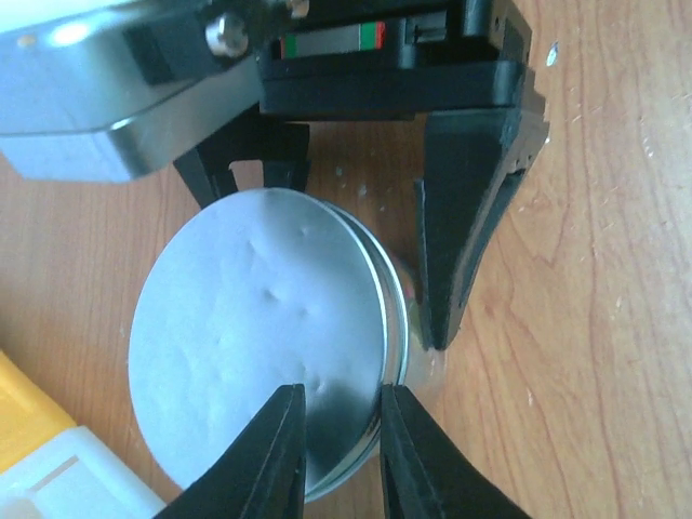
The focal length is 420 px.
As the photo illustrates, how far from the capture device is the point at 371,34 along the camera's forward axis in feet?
0.327

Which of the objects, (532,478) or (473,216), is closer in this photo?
(473,216)

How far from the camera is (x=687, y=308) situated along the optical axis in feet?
0.414

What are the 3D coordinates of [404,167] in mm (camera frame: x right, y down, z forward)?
(26, -39, 175)

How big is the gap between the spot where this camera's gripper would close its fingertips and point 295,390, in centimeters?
1.4

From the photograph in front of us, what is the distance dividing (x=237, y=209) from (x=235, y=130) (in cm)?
3.0

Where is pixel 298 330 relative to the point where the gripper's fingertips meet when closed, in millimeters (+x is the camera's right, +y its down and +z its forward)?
(-11, -18, 8)

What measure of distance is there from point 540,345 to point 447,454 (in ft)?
0.306

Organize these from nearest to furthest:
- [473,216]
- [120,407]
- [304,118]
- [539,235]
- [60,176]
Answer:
1. [60,176]
2. [473,216]
3. [304,118]
4. [539,235]
5. [120,407]

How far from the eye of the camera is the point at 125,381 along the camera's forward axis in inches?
8.55

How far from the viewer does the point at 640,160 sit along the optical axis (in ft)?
0.457

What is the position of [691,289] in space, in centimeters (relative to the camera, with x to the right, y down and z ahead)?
(10.6, 0.8, 12.7)

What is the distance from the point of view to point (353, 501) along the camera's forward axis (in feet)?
0.513

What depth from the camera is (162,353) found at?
4.69 inches

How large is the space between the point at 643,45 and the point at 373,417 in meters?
0.157

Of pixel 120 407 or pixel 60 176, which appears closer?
pixel 60 176

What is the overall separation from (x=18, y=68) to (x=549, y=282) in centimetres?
14.8

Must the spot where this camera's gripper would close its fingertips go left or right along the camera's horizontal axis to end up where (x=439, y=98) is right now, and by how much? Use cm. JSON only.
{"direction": "right", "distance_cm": 2.1}

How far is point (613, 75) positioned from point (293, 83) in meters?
0.117

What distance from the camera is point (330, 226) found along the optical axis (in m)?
0.106

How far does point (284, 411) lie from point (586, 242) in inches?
4.61

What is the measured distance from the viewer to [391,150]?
17.9 cm

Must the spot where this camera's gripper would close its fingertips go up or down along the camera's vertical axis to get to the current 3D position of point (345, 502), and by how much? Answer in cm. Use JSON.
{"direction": "down", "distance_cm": 5.6}

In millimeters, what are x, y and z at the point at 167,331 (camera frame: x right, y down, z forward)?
(-50, 20, 120)

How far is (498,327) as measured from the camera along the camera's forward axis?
148 mm

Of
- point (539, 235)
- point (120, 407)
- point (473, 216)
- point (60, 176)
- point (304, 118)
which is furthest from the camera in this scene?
point (120, 407)
